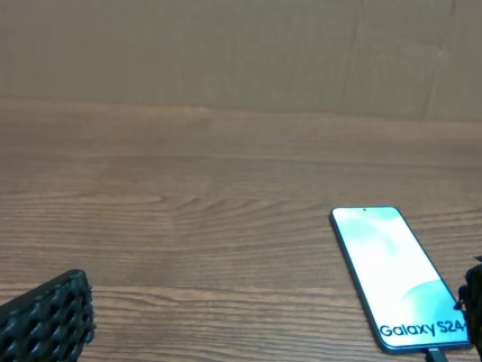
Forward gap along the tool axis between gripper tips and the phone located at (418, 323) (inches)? Roughly 4.7 inches ahead of the tips.
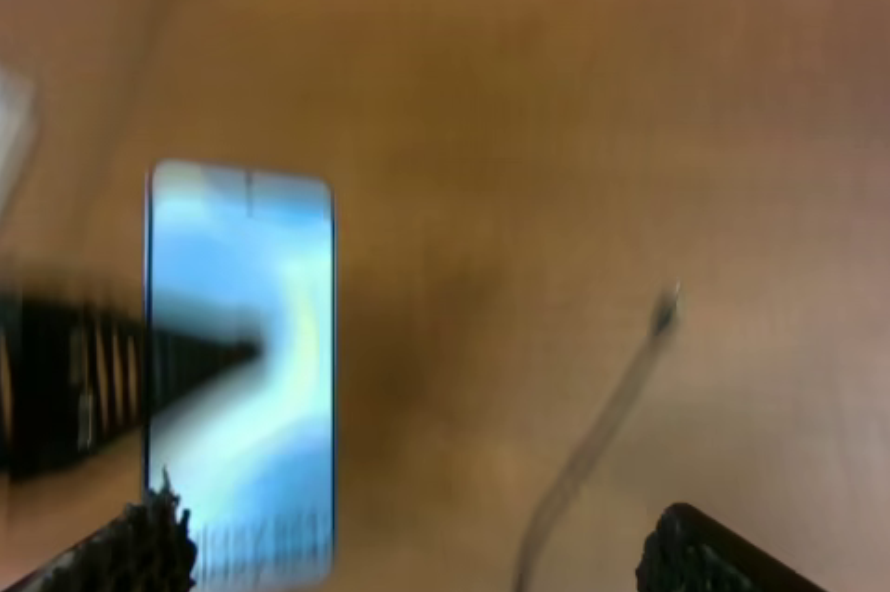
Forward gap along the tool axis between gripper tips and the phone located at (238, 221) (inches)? Roughly 6.0 inches ahead of the tips.
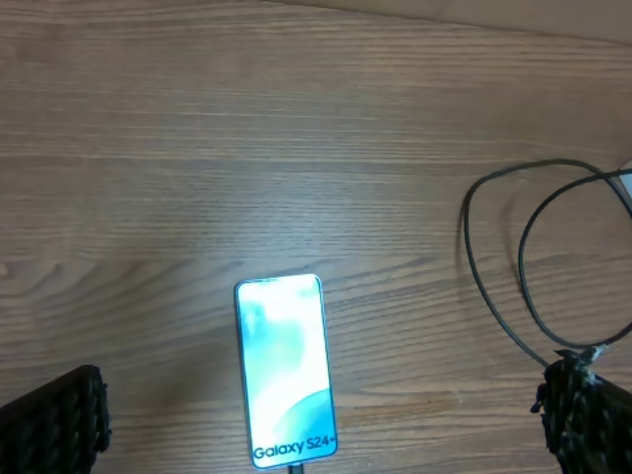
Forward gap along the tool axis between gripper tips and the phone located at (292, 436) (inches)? Roughly 7.1 inches ahead of the tips.
